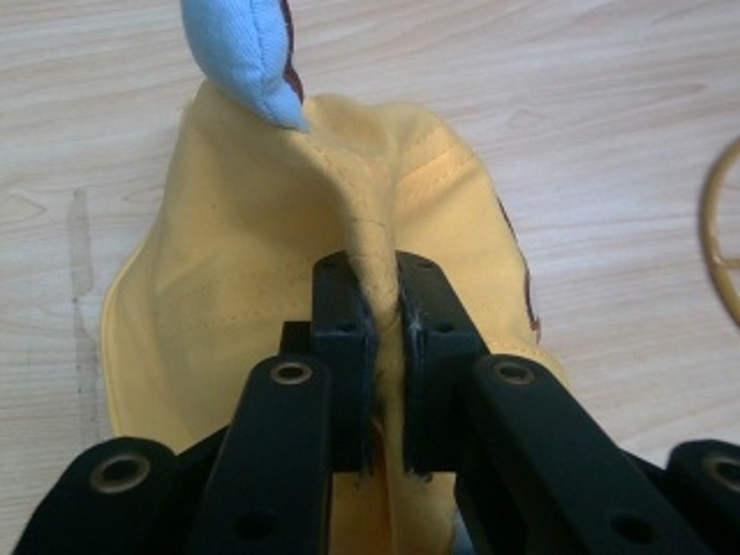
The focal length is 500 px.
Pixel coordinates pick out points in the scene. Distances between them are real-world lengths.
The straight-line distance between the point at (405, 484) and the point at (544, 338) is 16 cm.
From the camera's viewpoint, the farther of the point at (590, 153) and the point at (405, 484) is the point at (590, 153).
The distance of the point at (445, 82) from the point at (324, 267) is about 20 cm.
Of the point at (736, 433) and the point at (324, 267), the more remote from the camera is the point at (736, 433).
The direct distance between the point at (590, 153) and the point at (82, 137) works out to 26 cm.
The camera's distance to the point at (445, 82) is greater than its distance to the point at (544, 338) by 4 cm.
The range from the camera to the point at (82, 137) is 24 cm.
